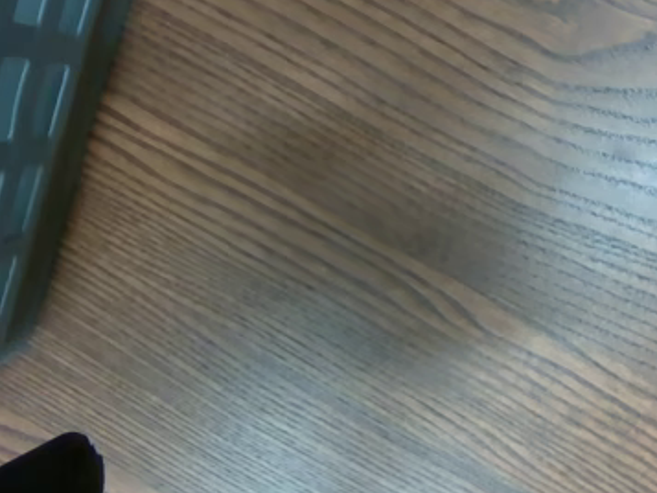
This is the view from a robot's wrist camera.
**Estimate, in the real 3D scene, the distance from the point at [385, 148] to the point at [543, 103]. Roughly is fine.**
7 centimetres.

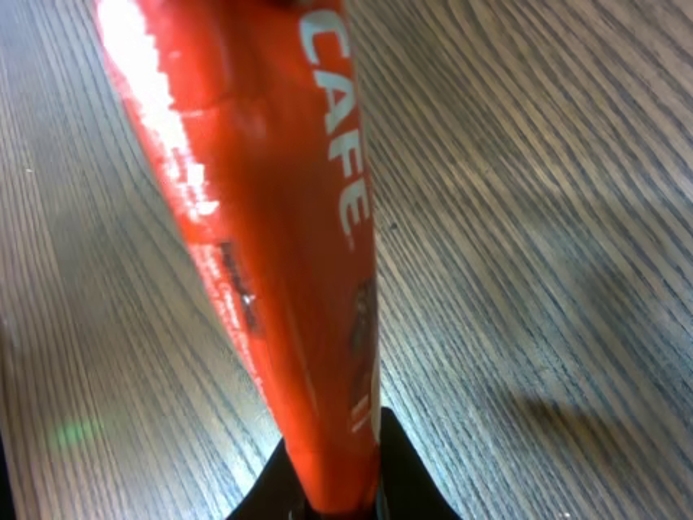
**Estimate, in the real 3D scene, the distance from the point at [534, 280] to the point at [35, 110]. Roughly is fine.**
30 centimetres.

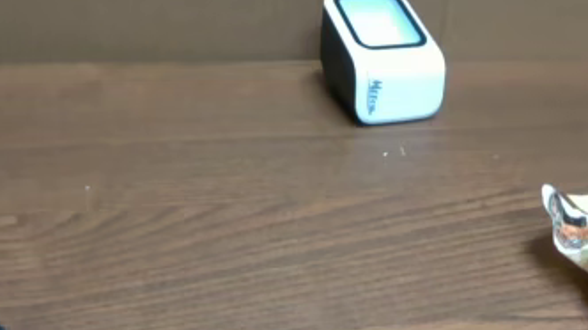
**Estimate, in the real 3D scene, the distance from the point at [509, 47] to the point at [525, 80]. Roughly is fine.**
7 centimetres.

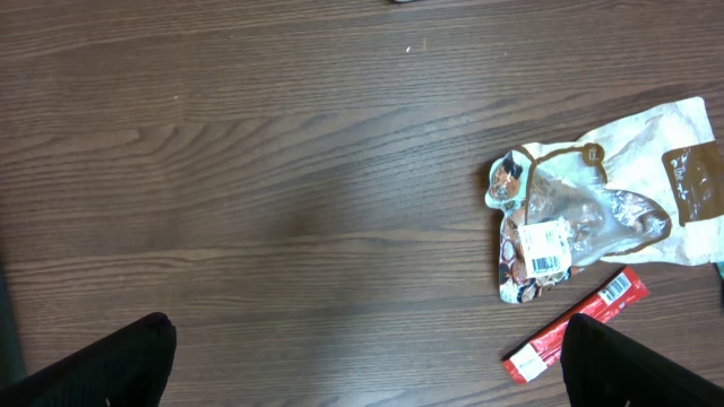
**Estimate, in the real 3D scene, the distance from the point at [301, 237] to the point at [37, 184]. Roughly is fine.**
27 centimetres.

